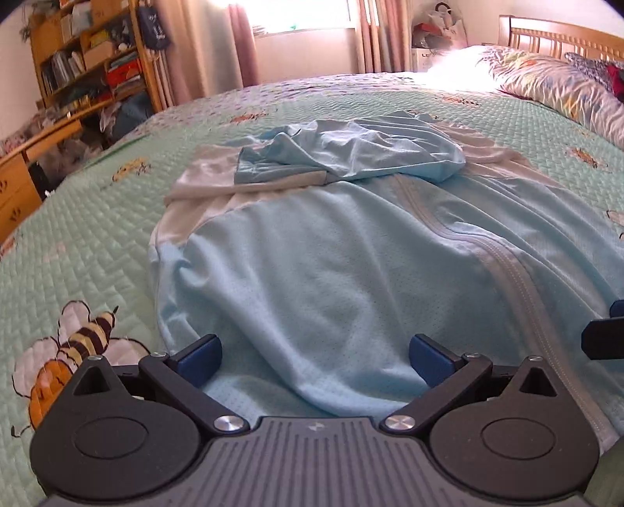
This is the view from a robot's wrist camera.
From the viewpoint of this photo, the surface at (304, 133) is 33.7 cm away.
Comparing how far the surface at (387, 27) and the surface at (387, 385) are from the camera, the farther is the surface at (387, 27).
Measured from the camera, the surface at (356, 154) is 28.8 cm away.
Along the optical axis, the surface at (206, 211) is offset behind the surface at (132, 344) by 9.4 cm.
